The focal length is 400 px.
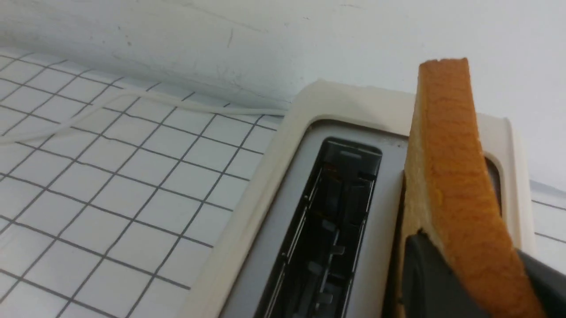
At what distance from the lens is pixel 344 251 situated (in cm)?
15.0

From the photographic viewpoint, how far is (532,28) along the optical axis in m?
0.316

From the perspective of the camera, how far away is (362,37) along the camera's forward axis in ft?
1.219

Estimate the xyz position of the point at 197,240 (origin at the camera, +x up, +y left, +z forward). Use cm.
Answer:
(-6.6, 8.2, 35.2)

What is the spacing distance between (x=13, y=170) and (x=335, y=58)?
35.9 centimetres

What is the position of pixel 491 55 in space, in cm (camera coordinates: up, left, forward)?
(9.4, -17.0, 34.3)

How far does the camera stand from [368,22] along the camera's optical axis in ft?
1.180

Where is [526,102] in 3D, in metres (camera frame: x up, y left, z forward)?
(0.057, -0.211, 0.361)

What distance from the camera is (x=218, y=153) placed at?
42.8 centimetres

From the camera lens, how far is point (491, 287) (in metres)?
0.076

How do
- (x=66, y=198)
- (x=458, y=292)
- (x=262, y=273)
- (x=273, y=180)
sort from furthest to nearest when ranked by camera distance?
(x=66, y=198), (x=273, y=180), (x=262, y=273), (x=458, y=292)

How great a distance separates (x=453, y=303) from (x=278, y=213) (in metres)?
0.089

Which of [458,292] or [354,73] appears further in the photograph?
[354,73]

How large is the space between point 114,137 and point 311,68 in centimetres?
23.4

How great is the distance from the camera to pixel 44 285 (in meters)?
0.335

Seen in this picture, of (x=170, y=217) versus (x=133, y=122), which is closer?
(x=170, y=217)

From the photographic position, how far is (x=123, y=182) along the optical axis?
15.99 inches

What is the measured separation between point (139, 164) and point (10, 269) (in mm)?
144

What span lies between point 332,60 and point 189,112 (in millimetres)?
185

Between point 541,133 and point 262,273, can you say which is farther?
point 541,133

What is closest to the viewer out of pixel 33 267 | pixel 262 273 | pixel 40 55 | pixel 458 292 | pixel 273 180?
pixel 458 292

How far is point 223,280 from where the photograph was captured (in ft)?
0.441

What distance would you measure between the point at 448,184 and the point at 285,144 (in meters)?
0.097
